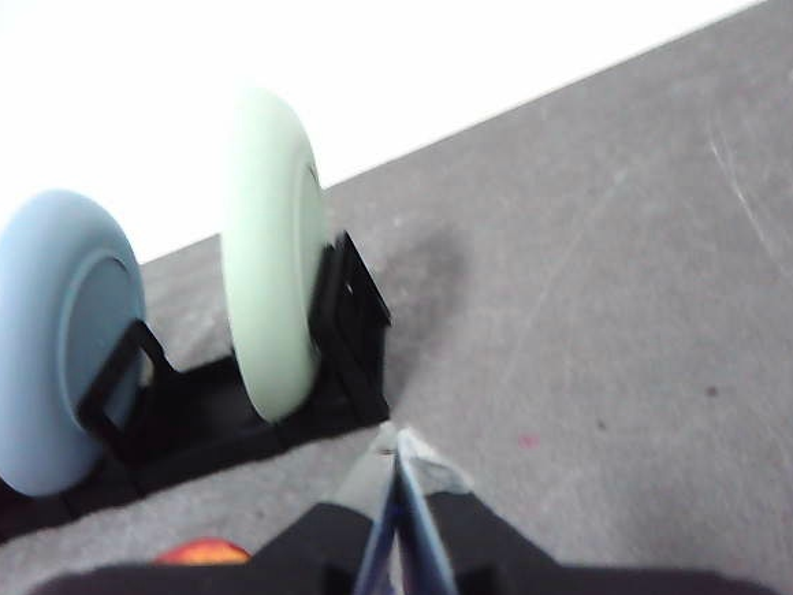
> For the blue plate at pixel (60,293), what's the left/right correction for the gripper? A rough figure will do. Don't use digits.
Eight inches left.
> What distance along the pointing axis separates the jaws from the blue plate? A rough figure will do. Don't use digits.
Nine inches.
